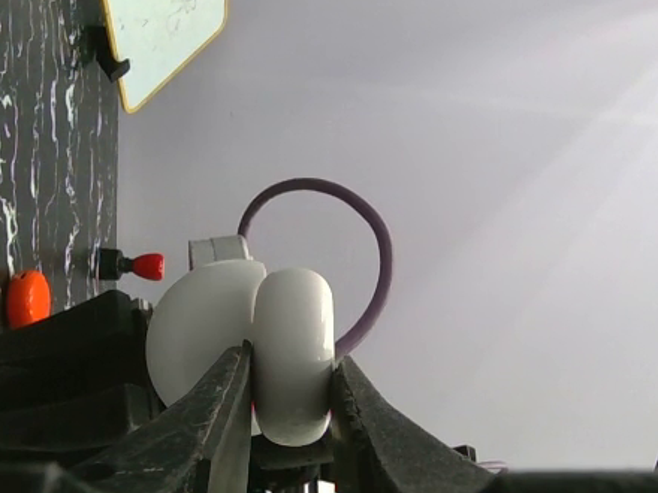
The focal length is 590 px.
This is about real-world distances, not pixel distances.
The straight-line distance between the point at 317,66 and the point at 382,21 is 0.11 m.
The direct distance between the point at 106,381 and the point at 482,239 works out to 0.76 m.
Of the point at 106,381 and the point at 533,214, the more distant from the viewpoint is the point at 533,214.
From the lens, the point at 317,66 is about 0.86 m away.
The estimated depth of the point at 382,21 from the camera is 0.87 m.
Measured in 3D, the distance from the point at 543,447 to the point at 229,121 is 0.74 m.
Comparing how far the point at 229,121 and the point at 543,447 are from the camera, the nearer is the point at 229,121.
